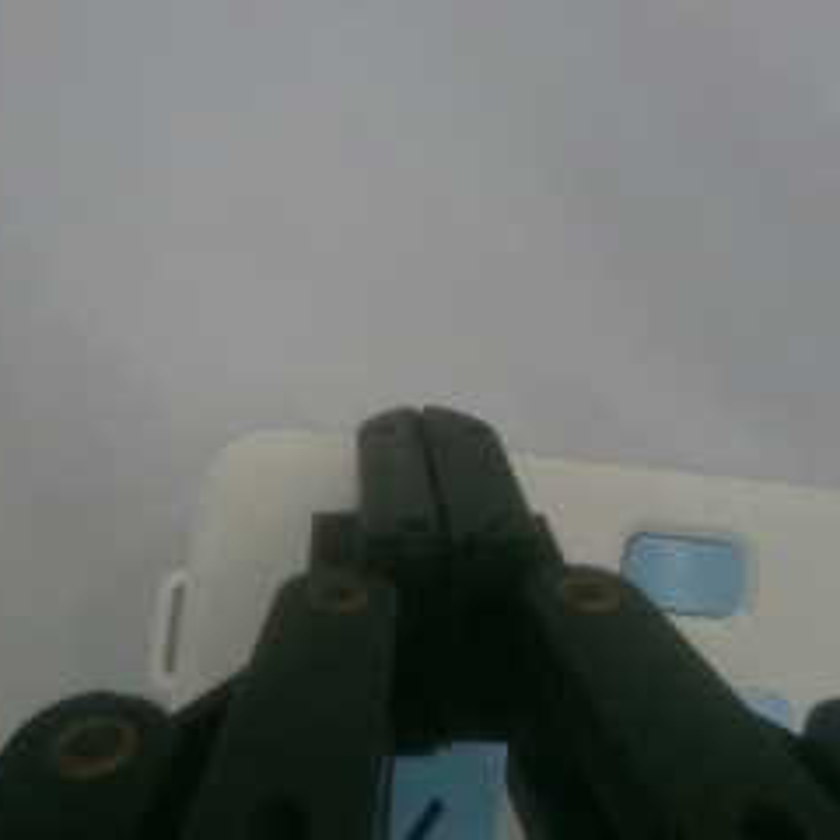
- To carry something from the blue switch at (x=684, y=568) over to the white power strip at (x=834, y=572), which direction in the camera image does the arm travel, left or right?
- right
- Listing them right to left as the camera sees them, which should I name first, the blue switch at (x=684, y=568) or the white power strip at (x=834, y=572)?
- the white power strip
